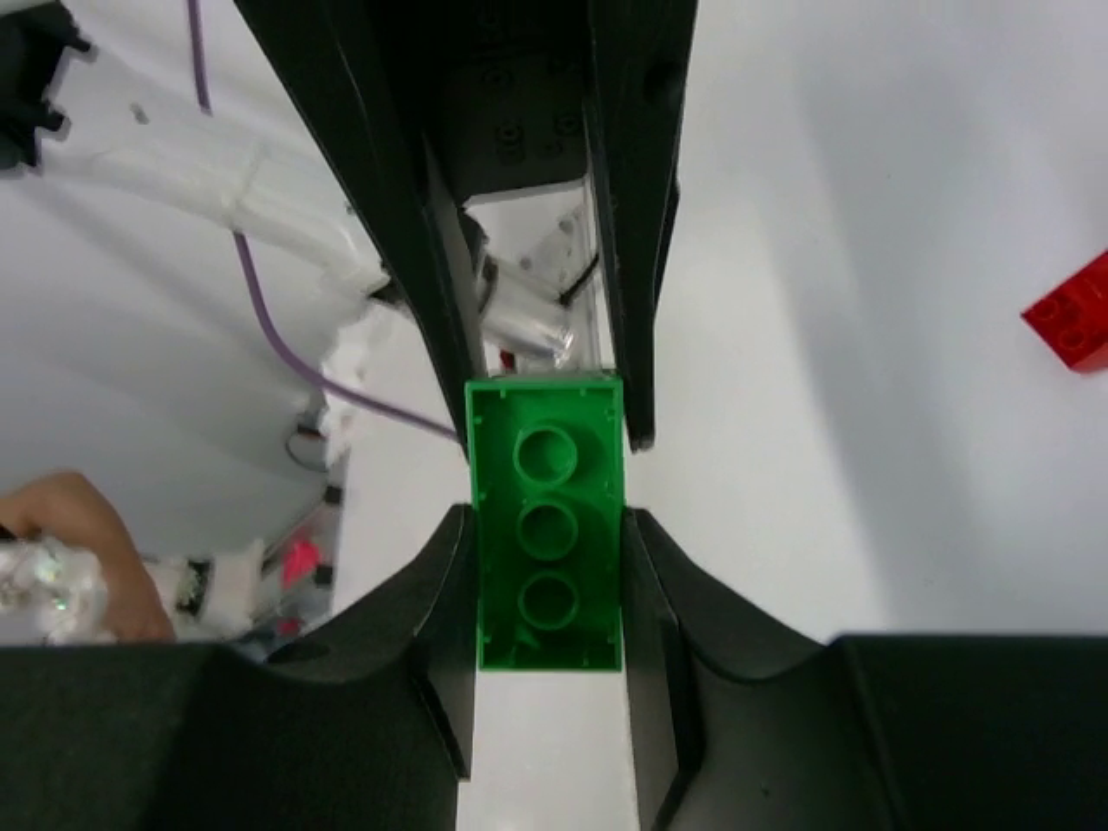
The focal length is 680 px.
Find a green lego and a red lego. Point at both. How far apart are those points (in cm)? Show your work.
Green lego: pixel (544, 431), depth ≈ 13.8 cm
Red lego: pixel (1067, 319), depth ≈ 25.3 cm
Offset in the image plane ≈ 19.7 cm
Depth offset = 25.3 − 13.8 = 11.5 cm
Total distance = √(offset in the image plane² + depth offset²) = √(19.7² + 11.5²) = 22.8 cm
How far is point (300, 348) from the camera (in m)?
1.20
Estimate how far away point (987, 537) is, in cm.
27.0
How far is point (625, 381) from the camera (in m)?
0.15
